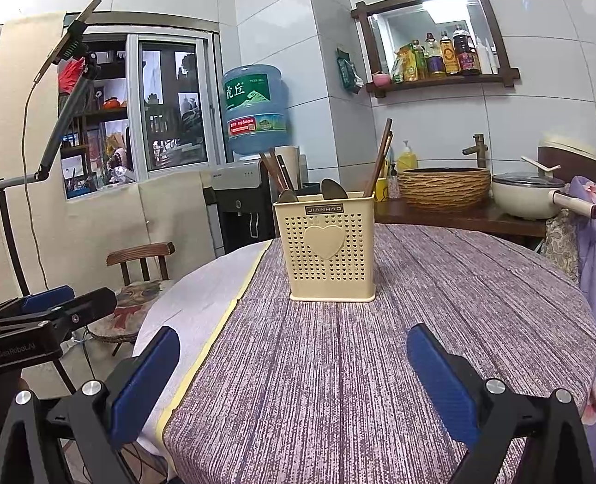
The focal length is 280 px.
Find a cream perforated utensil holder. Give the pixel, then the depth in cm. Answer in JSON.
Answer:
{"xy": [325, 253], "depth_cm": 40.2}

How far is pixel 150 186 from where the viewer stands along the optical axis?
1.01 metres

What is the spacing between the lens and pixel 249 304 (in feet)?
1.45

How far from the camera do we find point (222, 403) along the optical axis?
0.24 metres

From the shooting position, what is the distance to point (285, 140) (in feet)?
3.81

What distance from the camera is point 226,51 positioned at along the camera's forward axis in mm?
1197

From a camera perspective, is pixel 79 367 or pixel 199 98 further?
pixel 199 98

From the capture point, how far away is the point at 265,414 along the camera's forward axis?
0.734 feet

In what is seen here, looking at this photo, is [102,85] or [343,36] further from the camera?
[343,36]

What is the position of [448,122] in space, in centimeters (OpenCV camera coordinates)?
(69.8, -55.4, 110.4)

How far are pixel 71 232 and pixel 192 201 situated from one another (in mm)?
545

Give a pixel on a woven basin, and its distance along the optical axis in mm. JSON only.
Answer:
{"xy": [444, 186], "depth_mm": 841}

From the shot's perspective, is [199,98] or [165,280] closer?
[165,280]

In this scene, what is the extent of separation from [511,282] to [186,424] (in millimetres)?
497

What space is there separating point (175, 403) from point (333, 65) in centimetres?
126.2

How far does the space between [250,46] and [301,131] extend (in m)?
0.58

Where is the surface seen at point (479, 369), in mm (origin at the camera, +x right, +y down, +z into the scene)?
(186, 129, 225)

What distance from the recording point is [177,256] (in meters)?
1.13

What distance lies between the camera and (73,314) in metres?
0.13
